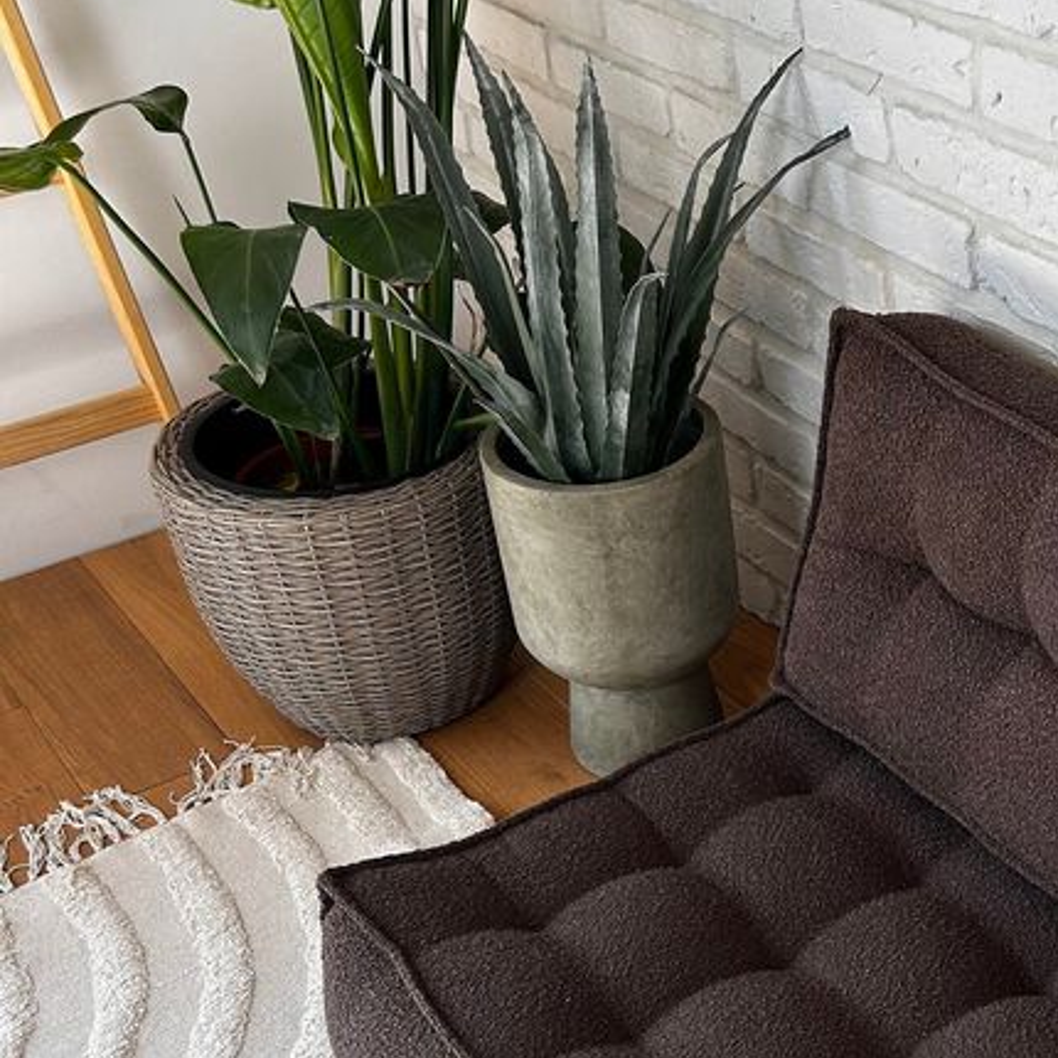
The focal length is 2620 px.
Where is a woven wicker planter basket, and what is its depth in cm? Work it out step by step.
Position in the image: (343, 589)
Edge pixels: (151, 481), (503, 670)
Size in pixels = √((503 − 151)² + (670 − 481)²) = 400 px
Real size ≈ 38.6 cm
Distance from the camera = focal length × real size / size in pixels = 2620 × 38.6 / 400 = 252.8 cm
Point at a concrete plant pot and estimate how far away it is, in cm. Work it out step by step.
Position in the image: (621, 594)
Edge pixels: (606, 485), (650, 751)
Size in pixels = √((650 − 606)² + (751 − 485)²) = 270 px
Real size ≈ 24.3 cm
Distance from the camera = focal length × real size / size in pixels = 2620 × 24.3 / 270 = 235.8 cm
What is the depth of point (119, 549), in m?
3.071
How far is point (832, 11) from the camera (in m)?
2.205
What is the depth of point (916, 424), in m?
2.100
